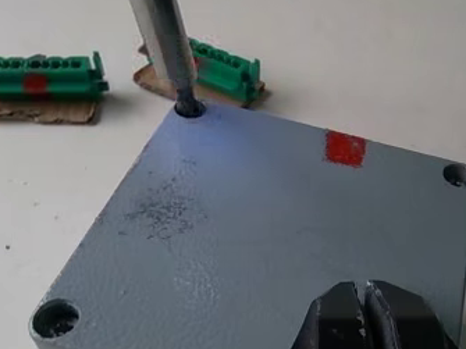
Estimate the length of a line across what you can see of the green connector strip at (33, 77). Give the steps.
Physical size ≈ 1.6 cm
Opposite edges: (33, 56), (34, 100)
Size in pixels = √((34 - 33)² + (100 - 56)²) = 44 px
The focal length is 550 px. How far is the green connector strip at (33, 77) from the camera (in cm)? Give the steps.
Depth = focal length × physical size / size in pixels = 550 × 1.6 / 44 = 20.0 cm
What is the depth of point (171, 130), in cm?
13.0
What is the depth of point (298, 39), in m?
0.25
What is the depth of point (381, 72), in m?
0.24
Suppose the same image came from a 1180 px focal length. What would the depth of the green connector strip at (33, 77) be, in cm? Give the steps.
Depth = focal length × physical size / size in pixels = 1180 × 1.6 / 44 = 42.9 cm
